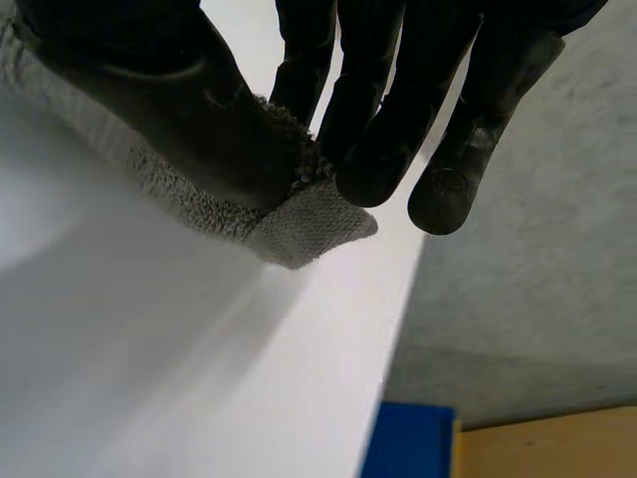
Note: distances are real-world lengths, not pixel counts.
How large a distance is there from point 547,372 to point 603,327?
0.159 meters

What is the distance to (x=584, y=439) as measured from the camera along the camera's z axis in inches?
32.89

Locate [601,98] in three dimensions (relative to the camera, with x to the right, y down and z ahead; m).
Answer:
(0.380, -0.182, 0.514)

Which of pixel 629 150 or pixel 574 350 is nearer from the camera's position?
pixel 629 150

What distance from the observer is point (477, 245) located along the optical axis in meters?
0.679

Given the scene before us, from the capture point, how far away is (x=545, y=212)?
2.001 ft

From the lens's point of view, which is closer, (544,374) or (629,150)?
(629,150)

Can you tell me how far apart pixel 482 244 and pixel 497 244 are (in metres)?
0.024

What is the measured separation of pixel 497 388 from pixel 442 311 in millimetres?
240

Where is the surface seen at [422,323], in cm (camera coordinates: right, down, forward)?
(22.7, 18.5, 82.9)

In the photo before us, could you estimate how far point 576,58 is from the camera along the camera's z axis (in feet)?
1.652

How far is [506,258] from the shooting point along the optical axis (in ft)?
2.200

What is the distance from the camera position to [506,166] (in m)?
0.600

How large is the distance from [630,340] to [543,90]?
1.498 ft

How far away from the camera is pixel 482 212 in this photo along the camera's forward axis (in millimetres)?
648

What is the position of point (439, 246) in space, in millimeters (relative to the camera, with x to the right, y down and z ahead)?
(224, 19, 708)

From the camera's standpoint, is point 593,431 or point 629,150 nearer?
point 629,150

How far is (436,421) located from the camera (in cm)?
99.9

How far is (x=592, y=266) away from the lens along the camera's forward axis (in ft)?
2.045

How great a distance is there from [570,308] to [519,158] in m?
0.292

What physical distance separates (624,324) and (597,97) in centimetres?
38.7
